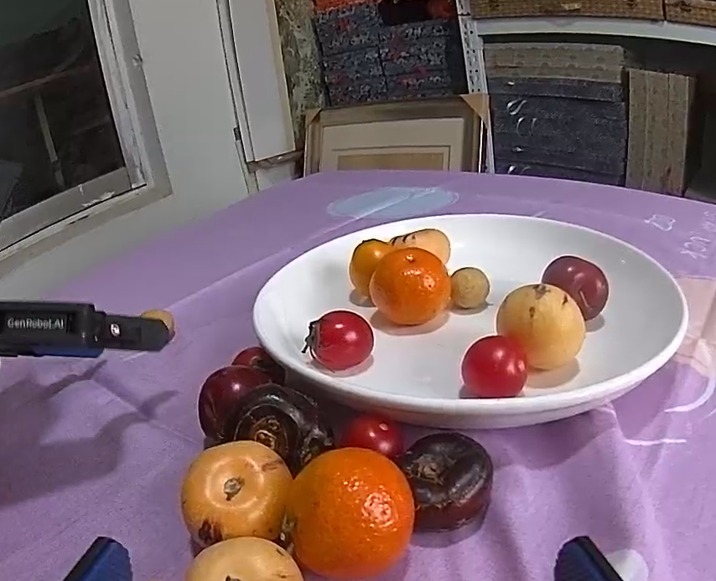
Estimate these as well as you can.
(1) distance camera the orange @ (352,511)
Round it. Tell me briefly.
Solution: Along the camera's viewing axis, the orange @ (352,511) is 6 inches out.
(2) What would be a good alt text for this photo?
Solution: Assorted fruit sits on and beside a white plate on a purple tablecloth, with a robot gripper reaching in from the left.
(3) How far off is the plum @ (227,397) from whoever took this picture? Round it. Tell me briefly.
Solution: The plum @ (227,397) has a depth from the camera of 9 inches.
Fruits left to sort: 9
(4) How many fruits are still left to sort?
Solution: There are 9 fruits left to sort.
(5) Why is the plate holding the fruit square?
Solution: The plate isn't square; it has a rounded shape.
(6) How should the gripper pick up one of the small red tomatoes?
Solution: It should close gently around the sides with light force, so the soft skin doesn't split.
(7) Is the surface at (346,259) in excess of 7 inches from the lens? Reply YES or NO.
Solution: YES.
